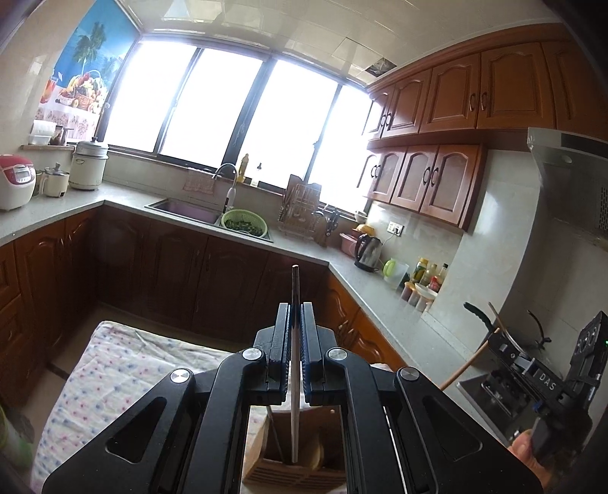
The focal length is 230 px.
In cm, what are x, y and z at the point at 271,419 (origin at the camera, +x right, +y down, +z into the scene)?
(-2.6, 21.0, 23.4)

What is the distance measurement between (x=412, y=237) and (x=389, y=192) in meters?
0.369

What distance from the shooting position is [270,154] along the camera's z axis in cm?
186.5

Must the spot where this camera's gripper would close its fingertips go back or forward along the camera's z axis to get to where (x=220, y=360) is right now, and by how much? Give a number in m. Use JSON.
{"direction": "forward", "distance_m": 0.331}

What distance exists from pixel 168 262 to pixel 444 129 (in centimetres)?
164.8

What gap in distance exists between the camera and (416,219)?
1.501m

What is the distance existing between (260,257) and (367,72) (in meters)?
1.707

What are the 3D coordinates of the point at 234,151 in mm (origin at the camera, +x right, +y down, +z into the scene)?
(-480, -809, 1792)

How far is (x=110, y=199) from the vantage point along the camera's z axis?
3.494 feet

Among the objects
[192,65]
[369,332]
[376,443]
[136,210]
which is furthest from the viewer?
[192,65]

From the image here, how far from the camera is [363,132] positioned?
1.706 metres

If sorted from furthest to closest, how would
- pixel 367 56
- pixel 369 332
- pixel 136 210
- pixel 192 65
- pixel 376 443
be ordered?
1. pixel 192 65
2. pixel 367 56
3. pixel 136 210
4. pixel 369 332
5. pixel 376 443

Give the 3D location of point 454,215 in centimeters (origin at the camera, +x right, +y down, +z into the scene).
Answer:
(73.8, -15.4, 87.9)

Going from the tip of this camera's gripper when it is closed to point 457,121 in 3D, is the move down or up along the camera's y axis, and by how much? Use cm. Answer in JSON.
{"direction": "up", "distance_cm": 63.7}

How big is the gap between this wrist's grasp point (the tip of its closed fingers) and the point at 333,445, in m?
0.268

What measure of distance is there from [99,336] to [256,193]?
152.1 centimetres

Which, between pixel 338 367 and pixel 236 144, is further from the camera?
pixel 236 144

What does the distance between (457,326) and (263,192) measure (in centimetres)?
154.3

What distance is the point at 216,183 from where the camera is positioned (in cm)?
165.5

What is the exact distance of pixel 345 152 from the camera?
1.985 meters

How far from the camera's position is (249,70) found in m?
1.597

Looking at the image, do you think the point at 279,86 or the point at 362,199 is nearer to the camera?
the point at 279,86

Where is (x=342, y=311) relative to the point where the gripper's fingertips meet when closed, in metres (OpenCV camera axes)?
(0.247, 0.271, 0.991)

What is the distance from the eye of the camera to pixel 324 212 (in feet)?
5.711

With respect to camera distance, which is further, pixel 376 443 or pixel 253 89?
pixel 253 89

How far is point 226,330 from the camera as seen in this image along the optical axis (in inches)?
56.46

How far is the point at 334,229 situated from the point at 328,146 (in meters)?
0.763
